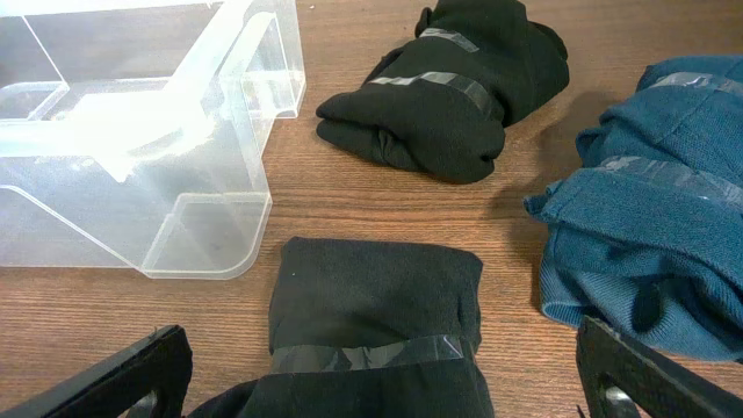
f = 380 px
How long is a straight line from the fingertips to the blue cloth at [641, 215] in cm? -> Approx. 16.7 centimetres.
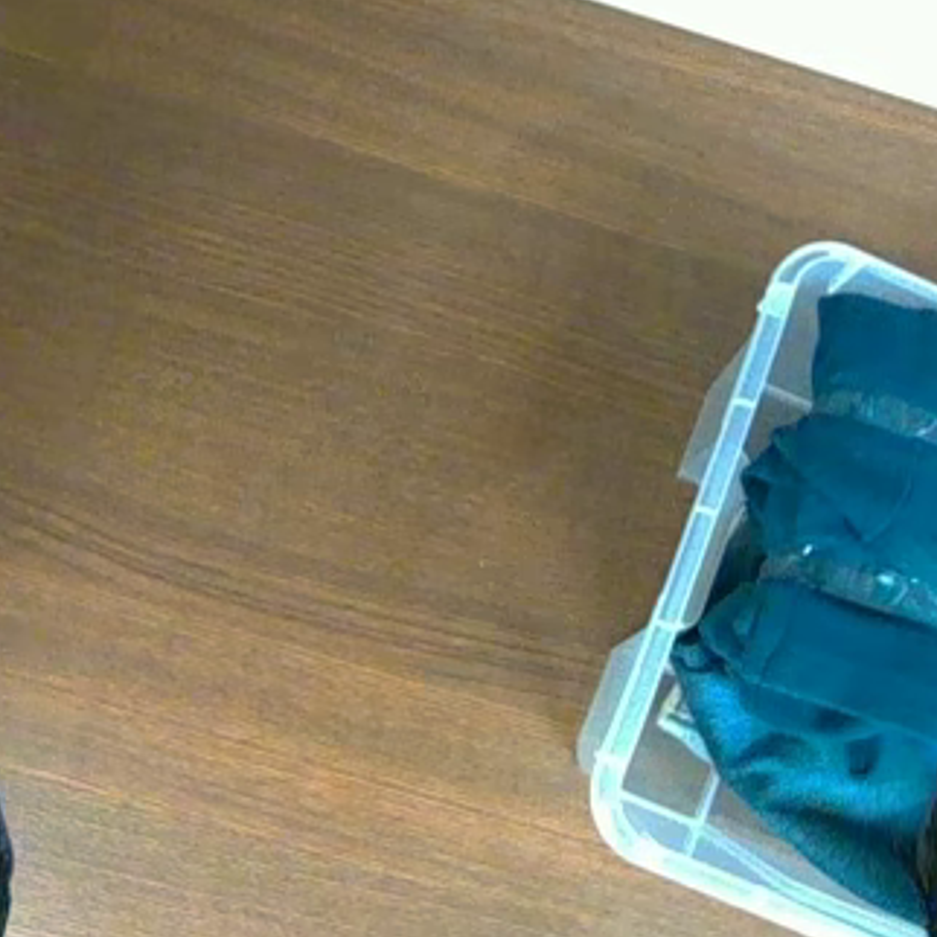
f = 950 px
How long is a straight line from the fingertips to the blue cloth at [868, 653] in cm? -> Approx. 32.5 centimetres.
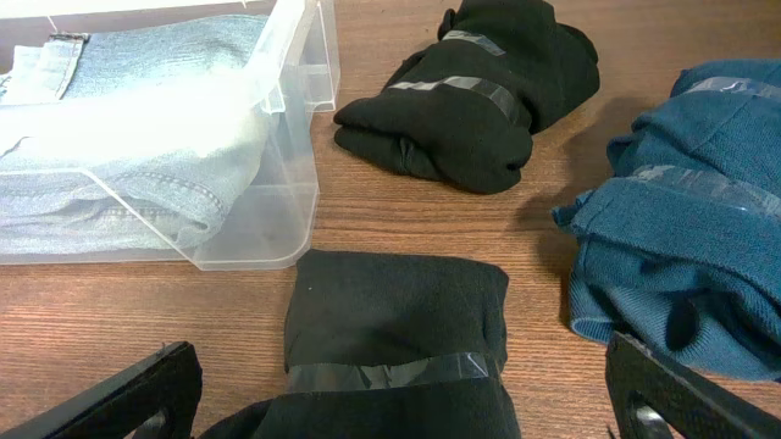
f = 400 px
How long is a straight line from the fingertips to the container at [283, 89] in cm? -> Approx. 13.1 centimetres.
